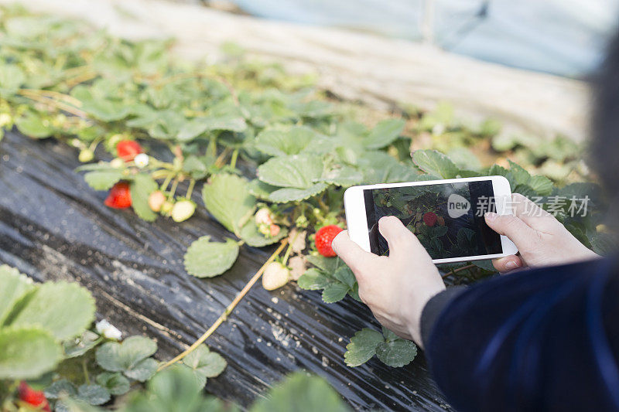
Input: What distance is the white smartphone from the camera at? Give it in cm.
Output: 53.9
Input: What distance is the plant stem @ (227,310) from the camera at? Give it in cm.
Output: 61.6
Input: What distance is the surface at (56,192) from the camera at? Give it in cm.
Output: 78.5
Input: What distance is the surface at (225,254) from the camera at? Give it in cm.
Output: 65.8
Input: What distance is the surface at (384,341) from the camera at? Give it in cm.
Output: 55.9
Input: What distance is the surface at (471,332) from the camera at? Give it in cm.
Output: 36.5
Input: How distant is the white smartphone @ (433,216) from the surface at (56,192)? Give it in cm.
Output: 49.0
